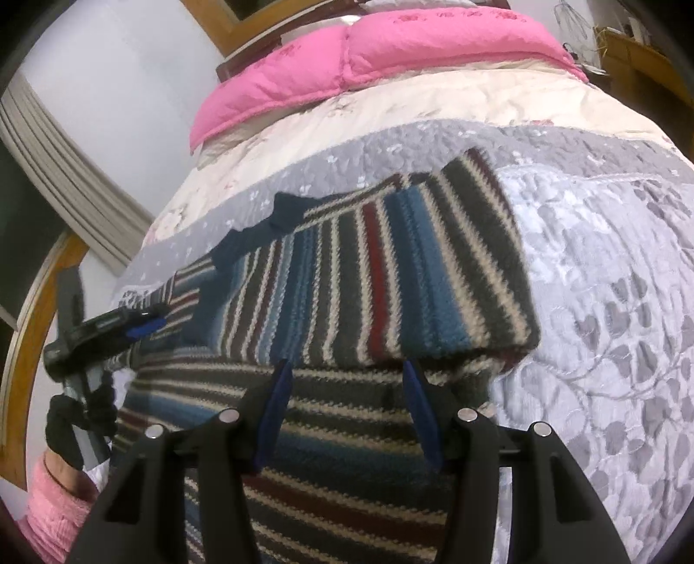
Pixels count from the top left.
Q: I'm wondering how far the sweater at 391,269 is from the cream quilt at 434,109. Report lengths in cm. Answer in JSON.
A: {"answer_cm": 33.7}
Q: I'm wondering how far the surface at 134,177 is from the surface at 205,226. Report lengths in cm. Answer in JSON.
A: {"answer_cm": 125.5}
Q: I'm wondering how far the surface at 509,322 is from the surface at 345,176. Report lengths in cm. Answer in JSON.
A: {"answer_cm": 25.7}
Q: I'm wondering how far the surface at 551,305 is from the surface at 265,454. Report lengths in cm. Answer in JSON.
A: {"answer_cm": 17.2}
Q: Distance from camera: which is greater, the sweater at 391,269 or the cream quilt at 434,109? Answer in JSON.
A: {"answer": "cream quilt"}
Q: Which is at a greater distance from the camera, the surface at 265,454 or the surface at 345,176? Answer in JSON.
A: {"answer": "surface at 345,176"}
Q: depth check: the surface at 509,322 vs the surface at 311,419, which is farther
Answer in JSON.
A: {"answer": "surface at 311,419"}
